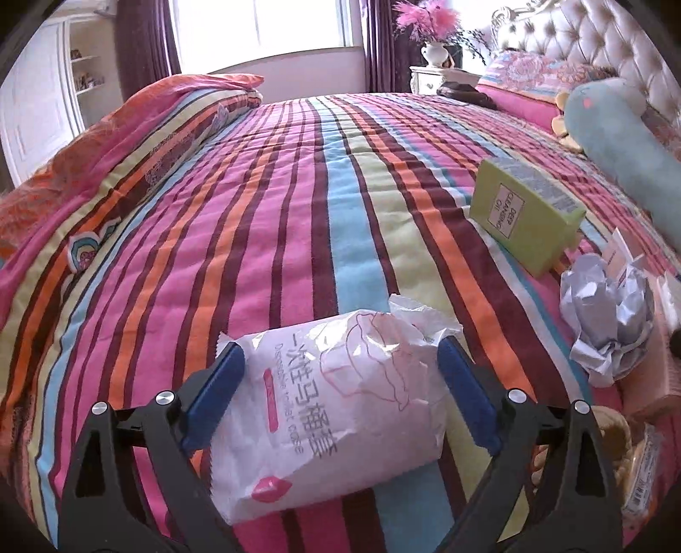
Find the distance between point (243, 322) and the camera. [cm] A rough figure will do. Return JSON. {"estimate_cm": 15}
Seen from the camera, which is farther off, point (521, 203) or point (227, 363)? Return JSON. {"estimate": "point (521, 203)"}
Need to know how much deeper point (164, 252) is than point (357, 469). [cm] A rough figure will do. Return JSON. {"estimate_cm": 14}
